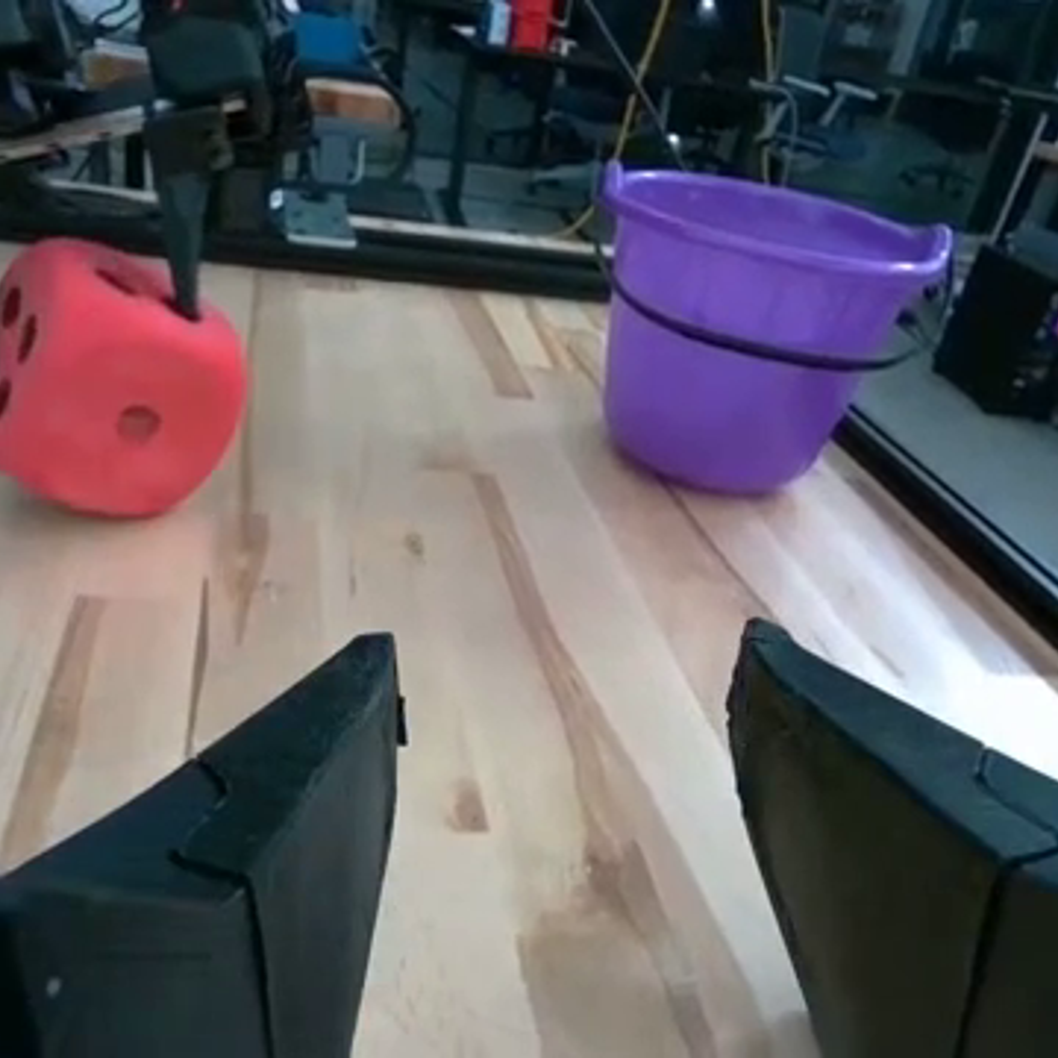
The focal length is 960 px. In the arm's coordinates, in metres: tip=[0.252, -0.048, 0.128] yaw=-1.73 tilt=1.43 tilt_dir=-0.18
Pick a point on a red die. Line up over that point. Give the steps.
Red die: at (104, 407)
Where the gripper would land: below the picture
Offset right in the picture: about -0.142 m
Offset up in the picture: about 0.240 m
Picture right, in the arm's axes = (cos(yaw), sin(yaw)) = (cos(-1.73), sin(-1.73)) = (-0.159, -0.987)
Picture up, in the arm's axes = (-sin(yaw), cos(yaw)) = (0.987, -0.159)
Move = offset right * picture right + offset up * picture up = -0.142 * (-0.159, -0.987) + 0.240 * (0.987, -0.159) = (0.259, 0.102) m
Target = tip + move = (0.252, -0.048) + (0.259, 0.102) = (0.511, 0.054) m
Distance to move = sqrt(0.259^2 + 0.102^2) = 0.278 m
Lined up to begin with (within 0.02 m)? 0.278 >= 0.02, so no
